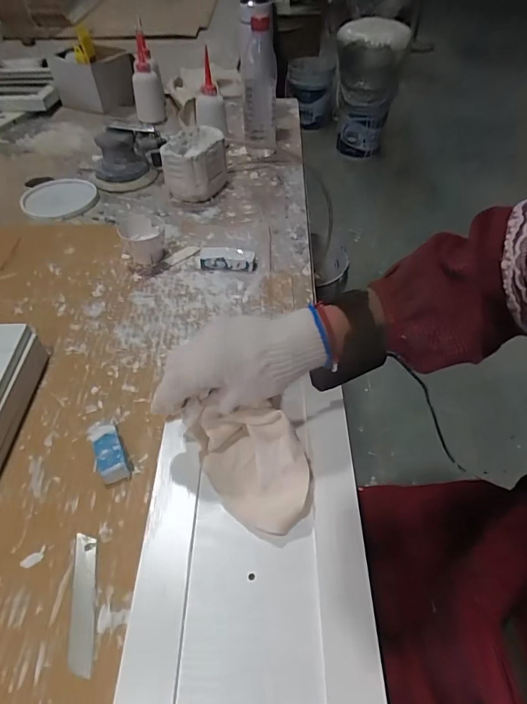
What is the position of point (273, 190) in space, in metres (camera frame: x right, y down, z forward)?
(0.018, -0.286, 0.773)

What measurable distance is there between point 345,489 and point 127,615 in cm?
19.9

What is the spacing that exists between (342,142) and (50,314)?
239.8 cm

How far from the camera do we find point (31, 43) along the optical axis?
1.44 m

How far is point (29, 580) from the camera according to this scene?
0.35 m

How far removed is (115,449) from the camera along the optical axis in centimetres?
40.6

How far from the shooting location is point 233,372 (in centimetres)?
33.1

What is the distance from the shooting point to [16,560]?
13.95 inches

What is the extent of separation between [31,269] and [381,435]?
105.5 centimetres

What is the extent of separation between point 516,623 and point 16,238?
0.70m

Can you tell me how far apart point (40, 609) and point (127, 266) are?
0.43 meters

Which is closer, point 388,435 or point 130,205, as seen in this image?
point 130,205

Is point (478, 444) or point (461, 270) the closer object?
point (461, 270)

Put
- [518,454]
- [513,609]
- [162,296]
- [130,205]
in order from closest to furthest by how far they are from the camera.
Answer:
[513,609]
[162,296]
[130,205]
[518,454]

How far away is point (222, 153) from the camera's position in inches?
28.73

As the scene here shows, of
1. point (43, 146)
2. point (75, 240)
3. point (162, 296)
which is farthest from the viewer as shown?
point (43, 146)

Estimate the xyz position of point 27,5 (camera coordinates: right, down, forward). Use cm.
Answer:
(-80.3, -118.0, 148.9)

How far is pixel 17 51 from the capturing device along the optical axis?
4.793ft

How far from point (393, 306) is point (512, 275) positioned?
3.31 inches

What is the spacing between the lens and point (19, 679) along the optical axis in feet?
0.99

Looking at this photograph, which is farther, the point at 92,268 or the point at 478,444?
the point at 478,444

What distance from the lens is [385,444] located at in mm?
1312

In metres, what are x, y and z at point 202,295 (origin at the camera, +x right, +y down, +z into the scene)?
(-0.081, -0.075, 0.575)
